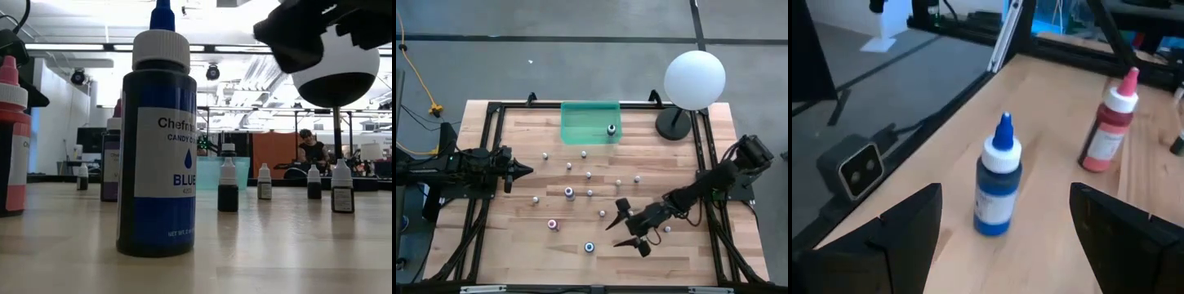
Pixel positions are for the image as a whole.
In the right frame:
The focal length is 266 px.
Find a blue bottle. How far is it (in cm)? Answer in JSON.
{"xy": [996, 188], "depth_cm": 19.6}
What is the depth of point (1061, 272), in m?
0.215
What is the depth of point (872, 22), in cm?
260.3
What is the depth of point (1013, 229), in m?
0.241
